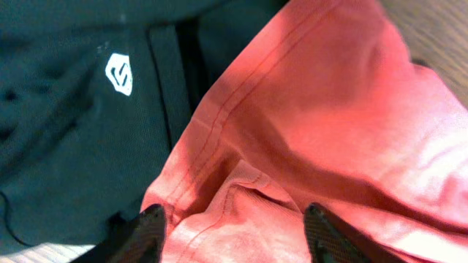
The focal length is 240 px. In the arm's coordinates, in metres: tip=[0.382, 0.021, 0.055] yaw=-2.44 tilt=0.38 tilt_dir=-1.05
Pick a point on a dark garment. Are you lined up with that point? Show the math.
Dark garment: pixel (90, 137)
Going straight down, the gripper lands at: (229, 188)
Gap right in the picture: about -0.075 m
Gap up in the picture: about 0.026 m
Picture right, in the arm's axes = (cos(yaw), sin(yaw)) = (cos(-2.44), sin(-2.44)) = (-0.764, -0.645)
Picture up, in the arm's axes = (-sin(yaw), cos(yaw)) = (0.645, -0.764)
Move = gap right * picture right + gap up * picture up = -0.075 * (-0.764, -0.645) + 0.026 * (0.645, -0.764) = (0.074, 0.029) m
Goal = tip + move = (0.382, 0.021) + (0.074, 0.029) = (0.456, 0.050) m
Length of the move = sqrt(0.074^2 + 0.029^2) = 0.079 m
Lined up (within 0.02 m)? 0.079 >= 0.02, so no
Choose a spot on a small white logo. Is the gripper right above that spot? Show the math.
Small white logo: pixel (118, 68)
Going straight down, the gripper lands at: (229, 188)
Gap right in the picture: about -0.056 m
Gap up in the picture: about 0.063 m
Picture right, in the arm's axes = (cos(yaw), sin(yaw)) = (cos(-2.44), sin(-2.44)) = (-0.764, -0.645)
Picture up, in the arm's axes = (-sin(yaw), cos(yaw)) = (0.645, -0.764)
Move = gap right * picture right + gap up * picture up = -0.056 * (-0.764, -0.645) + 0.063 * (0.645, -0.764) = (0.083, -0.012) m
Goal = tip + move = (0.382, 0.021) + (0.083, -0.012) = (0.465, 0.009) m
Length of the move = sqrt(0.083^2 + (-0.012)^2) = 0.084 m
Lined up (within 0.02 m)? 0.084 >= 0.02, so no
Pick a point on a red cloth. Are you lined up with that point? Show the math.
Red cloth: pixel (329, 124)
Going straight down, the gripper lands at: (229, 188)
Gap right in the picture: about 0.062 m
Gap up in the picture: about 0.034 m
Picture right, in the arm's axes = (cos(yaw), sin(yaw)) = (cos(-2.44), sin(-2.44)) = (-0.764, -0.645)
Picture up, in the arm's axes = (-sin(yaw), cos(yaw)) = (0.645, -0.764)
Move = gap right * picture right + gap up * picture up = 0.062 * (-0.764, -0.645) + 0.034 * (0.645, -0.764) = (-0.025, -0.066) m
Goal = tip + move = (0.382, 0.021) + (-0.025, -0.066) = (0.357, -0.045) m
Length of the move = sqrt((-0.025)^2 + (-0.066)^2) = 0.071 m
Lined up (within 0.02 m)? 0.071 >= 0.02, so no
